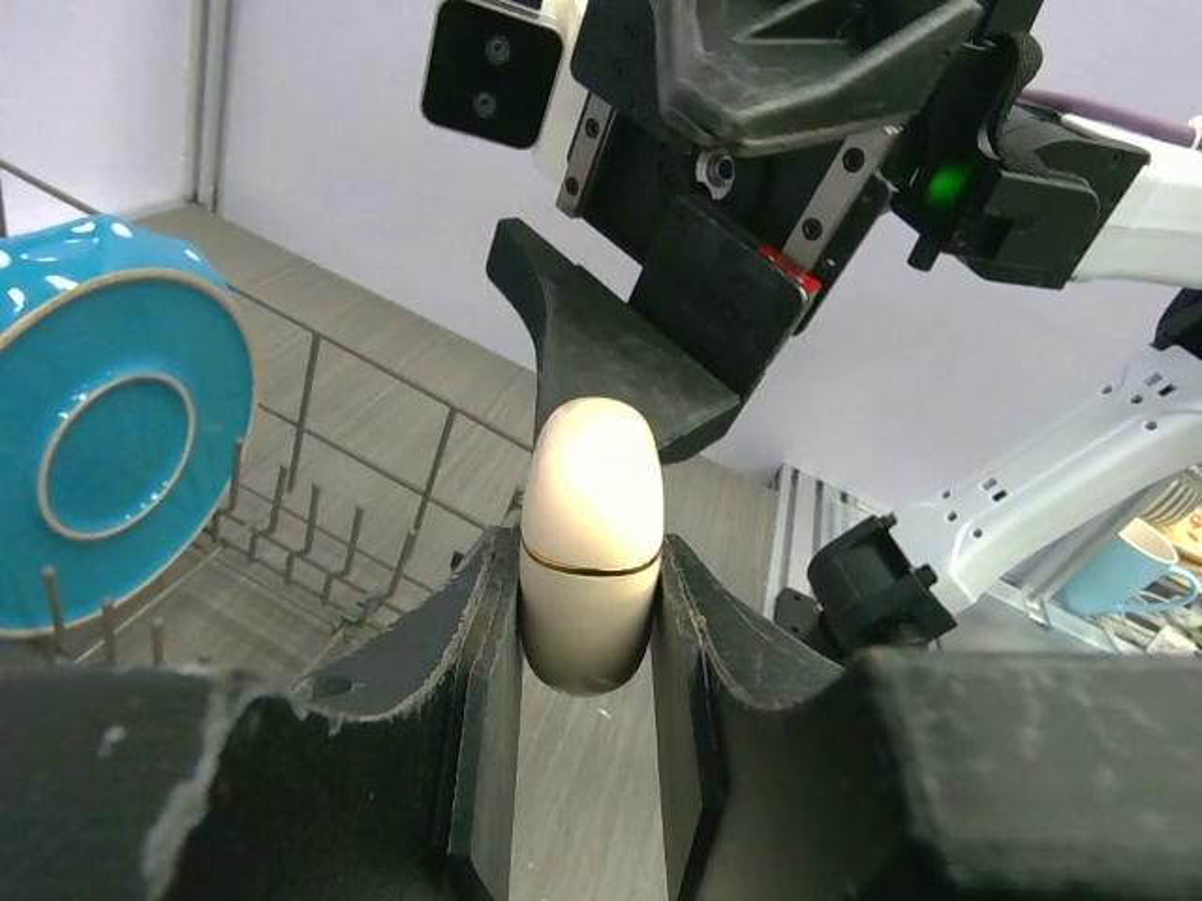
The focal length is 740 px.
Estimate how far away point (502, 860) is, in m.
0.11
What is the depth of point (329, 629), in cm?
45.1
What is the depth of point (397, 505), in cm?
55.4
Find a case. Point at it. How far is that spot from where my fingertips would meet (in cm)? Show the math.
Where the fingertips would meet: pixel (586, 545), depth ≈ 14.9 cm
Case: pixel (592, 517), depth ≈ 10.9 cm
Forward = object depth - fingertip depth = 10.9 - 14.9 = -4.0 cm
Right of the fingertips ≈ 0.2 cm
Down from the fingertips ≈ -0.9 cm
Distance = √(forward² + right² + down²) = √((-4.0)² + 0.2² + (-0.9)²) = 4.1 cm
